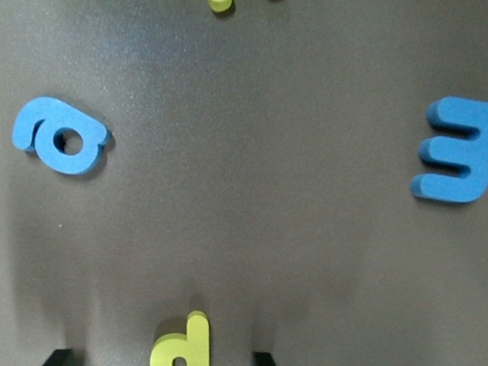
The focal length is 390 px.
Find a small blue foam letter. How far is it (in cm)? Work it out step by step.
Pixel: (475, 118)
Edges: (446, 201), (469, 99)
Span in pixels = √((469 − 446)² + (201 − 99)²) = 105 px
True span ≈ 3.7 cm
Distance from the camera = focal length × true span ÷ span in pixels = 390 × 3.7 ÷ 105 = 13.7 cm
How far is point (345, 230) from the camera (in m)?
0.150
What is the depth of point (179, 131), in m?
0.149
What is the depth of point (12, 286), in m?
0.156
